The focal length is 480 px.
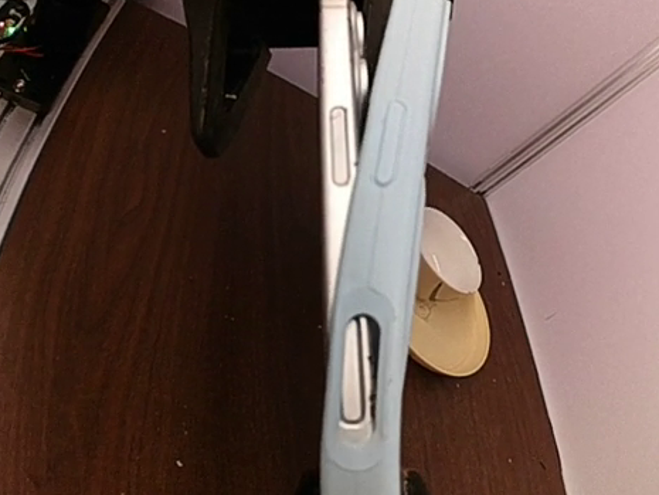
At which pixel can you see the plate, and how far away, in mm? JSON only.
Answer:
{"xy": [455, 338], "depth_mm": 563}

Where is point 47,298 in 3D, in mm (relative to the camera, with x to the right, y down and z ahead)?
(-199, 37, 299)

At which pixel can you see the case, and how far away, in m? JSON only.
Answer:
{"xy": [383, 254], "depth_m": 0.068}

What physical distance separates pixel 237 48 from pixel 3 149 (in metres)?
0.274

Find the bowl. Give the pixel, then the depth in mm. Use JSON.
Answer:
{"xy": [448, 261], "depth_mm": 531}

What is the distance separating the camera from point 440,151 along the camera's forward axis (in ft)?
2.795

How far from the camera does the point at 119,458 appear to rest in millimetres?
277

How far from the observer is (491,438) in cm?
52.4

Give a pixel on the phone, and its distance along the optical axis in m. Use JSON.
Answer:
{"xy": [339, 141], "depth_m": 0.080}

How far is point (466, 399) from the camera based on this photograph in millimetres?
534

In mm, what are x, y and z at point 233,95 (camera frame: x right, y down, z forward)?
(-33, -51, 156)

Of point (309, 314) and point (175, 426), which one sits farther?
point (309, 314)

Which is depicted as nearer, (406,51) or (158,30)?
(406,51)

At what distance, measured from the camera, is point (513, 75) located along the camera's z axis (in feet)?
2.373

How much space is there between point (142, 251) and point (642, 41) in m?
0.831

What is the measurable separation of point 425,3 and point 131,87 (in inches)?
17.68

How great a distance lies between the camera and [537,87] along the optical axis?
0.743 m

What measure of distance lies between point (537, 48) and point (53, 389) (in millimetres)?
775

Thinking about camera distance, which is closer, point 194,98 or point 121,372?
point 194,98

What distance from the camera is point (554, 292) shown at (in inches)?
28.59

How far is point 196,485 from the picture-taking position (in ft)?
0.983
